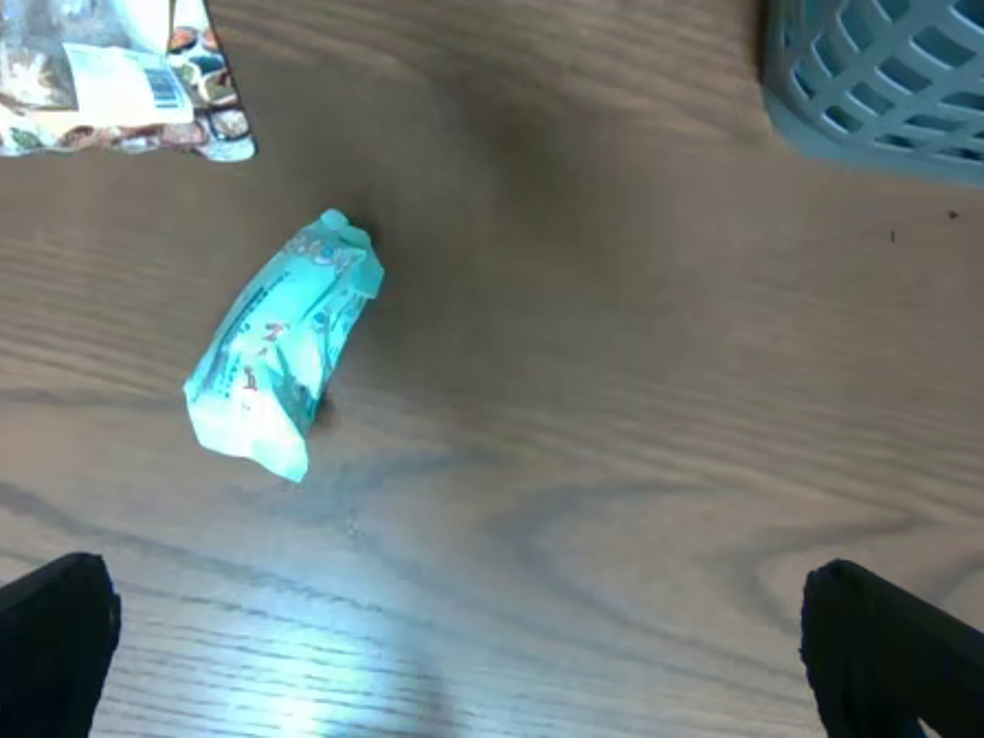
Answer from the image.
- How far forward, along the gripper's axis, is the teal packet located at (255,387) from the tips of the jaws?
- about 7.0 inches
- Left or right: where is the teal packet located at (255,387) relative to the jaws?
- left
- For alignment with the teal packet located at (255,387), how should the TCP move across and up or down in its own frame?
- left 3.1 inches / down 2.7 inches
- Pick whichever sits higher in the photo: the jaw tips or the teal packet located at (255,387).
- the teal packet located at (255,387)
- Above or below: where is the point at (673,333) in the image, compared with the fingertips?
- above
